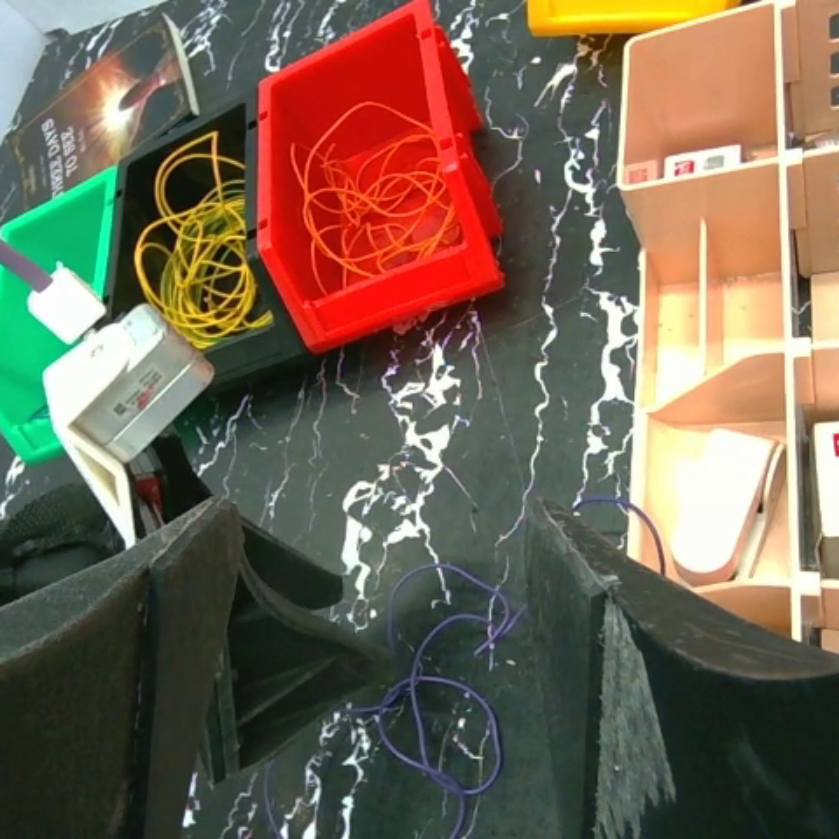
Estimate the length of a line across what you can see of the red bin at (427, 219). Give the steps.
True size ≈ 12.6 cm
Edges: (257, 216), (471, 139)
Size in the image = sqrt((471 - 257)^2 + (216 - 139)^2) = 227 px
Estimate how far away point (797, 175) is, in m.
0.28
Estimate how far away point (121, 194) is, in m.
0.51
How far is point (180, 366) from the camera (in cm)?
23.8
